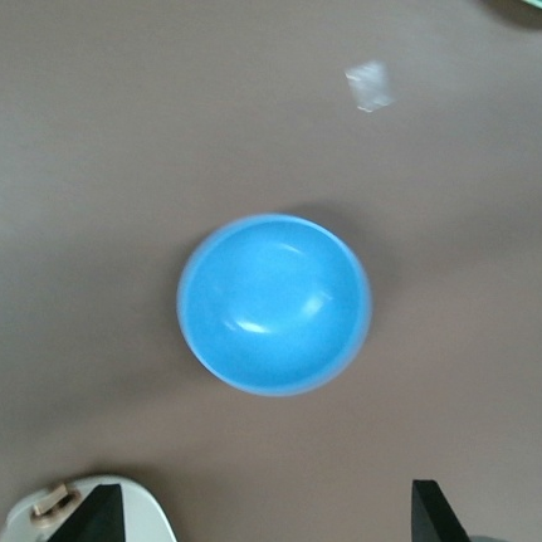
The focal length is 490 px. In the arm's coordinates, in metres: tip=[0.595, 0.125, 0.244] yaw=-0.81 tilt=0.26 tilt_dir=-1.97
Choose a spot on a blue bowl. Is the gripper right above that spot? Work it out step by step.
Blue bowl: at (273, 296)
Spot straight below the gripper: (255, 291)
Gap right in the image ≈ 0.014 m
Gap up in the image ≈ -0.005 m
Image right, in the arm's axes = (cos(yaw), sin(yaw)) = (cos(-0.81), sin(-0.81)) = (0.689, -0.724)
Image up, in the arm's axes = (-sin(yaw), cos(yaw)) = (0.724, 0.689)
Move = gap right × image right + gap up × image up = 0.014 × (0.689, -0.724) + (-0.005) × (0.724, 0.689) = (0.006, -0.014) m
Target = tip + move = (0.595, 0.125) + (0.006, -0.014) = (0.601, 0.111) m
Distance to move = √(0.006² + (-0.014)²) = 0.015 m
Lined up (within 0.02 m)? 0.015 < 0.02, so yes
